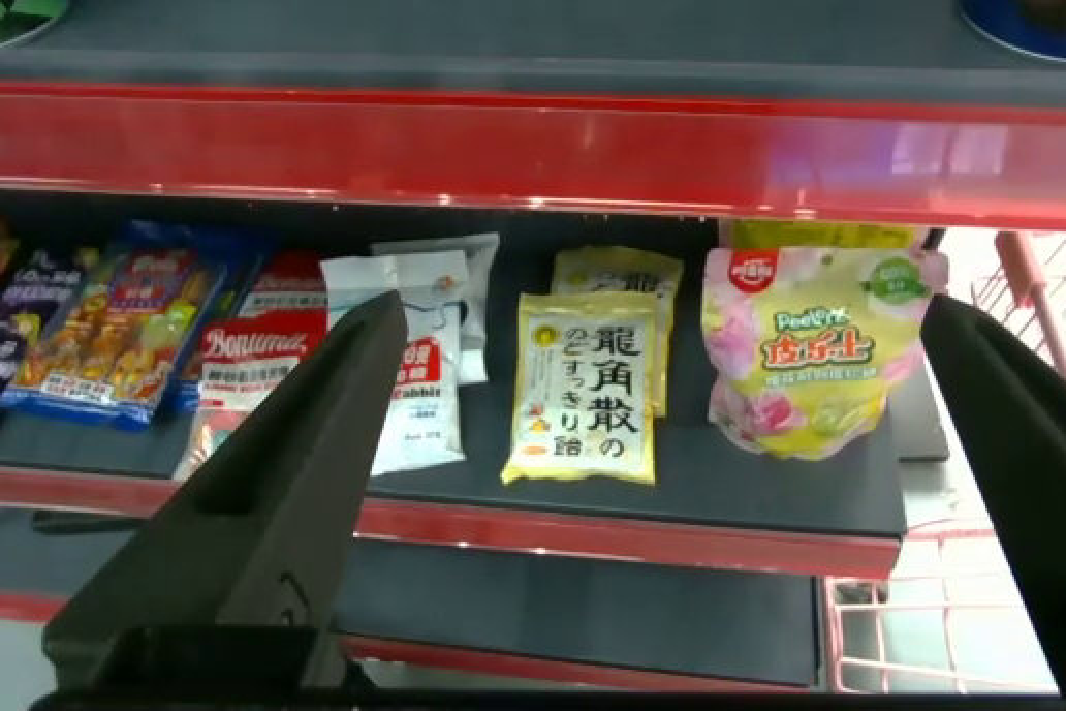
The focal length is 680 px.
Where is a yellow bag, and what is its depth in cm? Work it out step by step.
Location: (585, 389)
Edges: (517, 387), (653, 387)
Apparent span = 653 - 517 = 136 px
Physical span: about 12.4 cm
Depth = focal length * physical span / apparent span = 680 * 12.4 / 136 = 62.0 cm
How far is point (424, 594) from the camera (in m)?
0.94
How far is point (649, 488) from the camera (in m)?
0.58
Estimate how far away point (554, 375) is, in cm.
62.1
